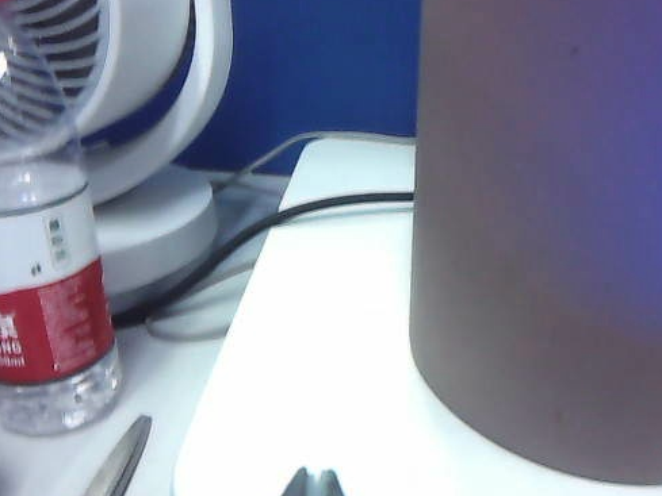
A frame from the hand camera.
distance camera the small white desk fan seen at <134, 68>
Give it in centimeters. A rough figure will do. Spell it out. Thirty-seven centimetres
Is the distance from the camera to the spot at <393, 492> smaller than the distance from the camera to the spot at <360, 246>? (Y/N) Y
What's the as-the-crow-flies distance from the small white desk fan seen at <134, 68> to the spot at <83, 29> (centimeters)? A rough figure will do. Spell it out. Three centimetres
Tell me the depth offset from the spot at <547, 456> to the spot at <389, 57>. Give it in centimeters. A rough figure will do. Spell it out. Thirty-four centimetres
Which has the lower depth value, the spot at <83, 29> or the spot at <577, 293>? The spot at <577, 293>
